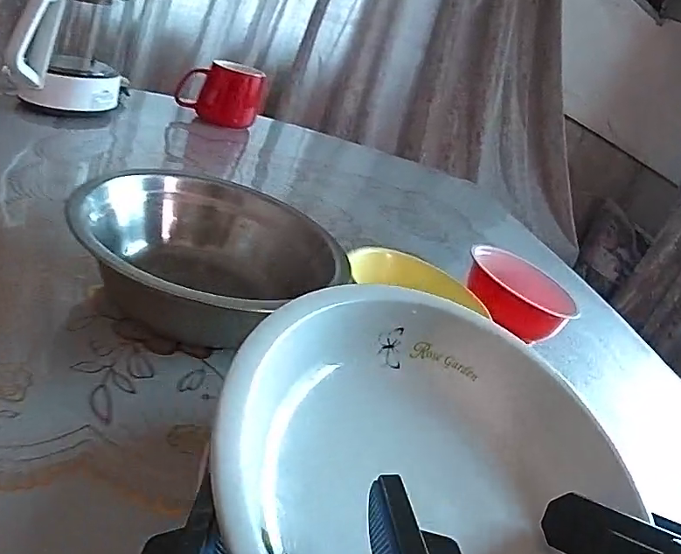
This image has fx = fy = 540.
Say the depth of the spot at (538, 25). (in inches) Answer in JSON.
Answer: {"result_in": 71}
Judge whether the white kettle seen at (67, 43) lies more than 40 inches away from the camera. Answer in JSON.
Answer: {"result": false}
For the log: distance between the red mug seen at (225, 91) and the white kettle seen at (67, 43)? (in inches) Answer in JSON.
Answer: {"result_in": 9}
Need the farther of the yellow bowl seen at (404, 270) and the red mug seen at (225, 91) from the camera. Answer in JSON.
Answer: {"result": "red mug"}
Say the depth of the spot at (130, 276). (in inches) Answer in JSON.
Answer: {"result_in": 9}
